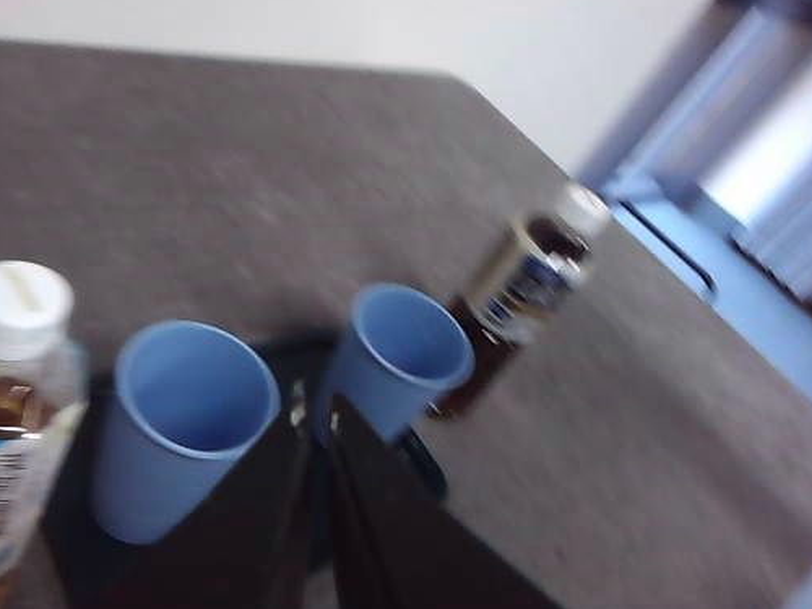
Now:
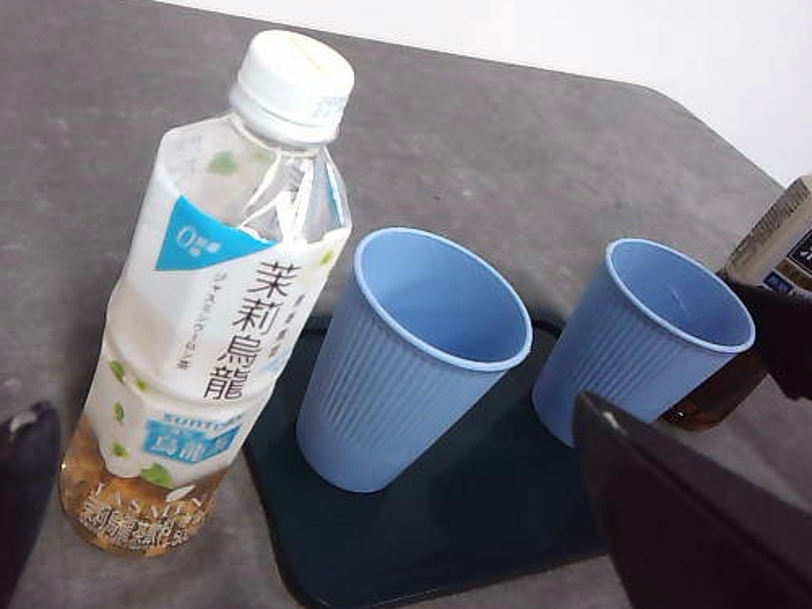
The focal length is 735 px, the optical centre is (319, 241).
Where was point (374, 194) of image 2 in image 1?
[176, 232]
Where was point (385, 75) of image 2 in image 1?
[194, 96]
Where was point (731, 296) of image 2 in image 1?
[457, 328]
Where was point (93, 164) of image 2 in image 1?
out of view
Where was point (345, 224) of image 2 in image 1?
[76, 397]
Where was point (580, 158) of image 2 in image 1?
[376, 162]
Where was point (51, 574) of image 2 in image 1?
out of view
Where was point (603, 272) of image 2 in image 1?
[352, 326]
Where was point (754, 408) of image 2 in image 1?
[504, 393]
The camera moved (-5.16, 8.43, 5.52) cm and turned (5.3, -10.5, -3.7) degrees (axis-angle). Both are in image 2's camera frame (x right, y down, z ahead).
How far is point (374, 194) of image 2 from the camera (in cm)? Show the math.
In image 1: (176, 232)
Lens distortion: small
Without the rotation = (176, 232) rotated by (-5.3, 10.5, 3.7) degrees = (311, 295)
Parallax in y = 295 - 194 = 101 px
Pixels from centre = 295 - 241 = 54 px
Depth = (focal length × move down - pixels from centre × move ahead) / parallax = (735 × 8.43 - 54 × 5.52) / 101 = (6196.05 - 298.08) / 101 = 5897.97 / 101 = 58.4 cm
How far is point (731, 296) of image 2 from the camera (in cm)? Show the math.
In image 1: (457, 328)
Lens distortion: small
Without the rotation = (457, 328) rotated by (-5.3, 10.5, 3.7) degrees = (598, 419)
Parallax in x = 598 - 731 = -133 px
Pixels from centre = 598 - 319 = 279 px
Depth = (focal length × move right - pixels from centre × move ahead) / parallax = (735 × (-5.16) - 279 × 5.52) / (-133) = (-3792.6 - 1540.08) / (-133) = -5332.68 / (-133) = 40.1 cm
